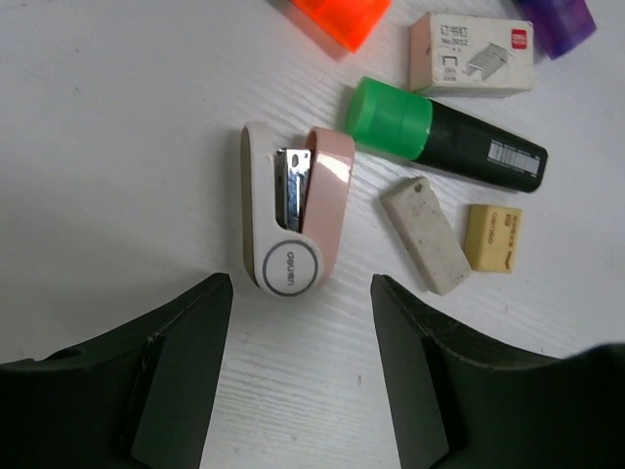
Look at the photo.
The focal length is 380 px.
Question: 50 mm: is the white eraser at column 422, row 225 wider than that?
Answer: no

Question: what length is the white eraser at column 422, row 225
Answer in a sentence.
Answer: The estimated length of the white eraser at column 422, row 225 is 56 mm.

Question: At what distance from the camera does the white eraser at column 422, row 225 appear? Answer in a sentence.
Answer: Along the camera's viewing axis, the white eraser at column 422, row 225 is 170 mm out.

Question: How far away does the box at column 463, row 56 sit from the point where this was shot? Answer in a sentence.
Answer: Relative to the camera, the box at column 463, row 56 sits at a depth of 160 mm.

